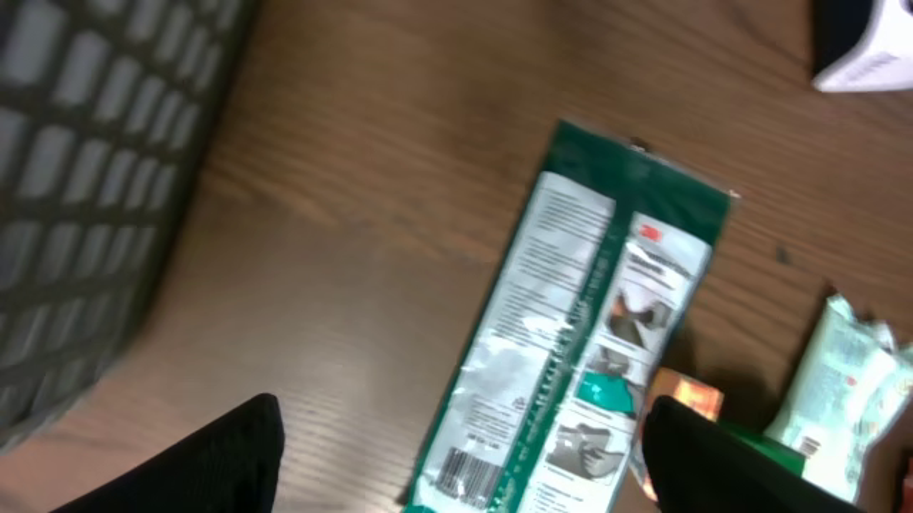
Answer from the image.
From where the picture was taken, the grey basket near (119,64) is about 7 inches away.
The side-to-side move that centers the gripper on the grey basket near (119,64) is 5 inches left.
In this camera frame, the fingers aim at the grey basket near (119,64) once they move up.
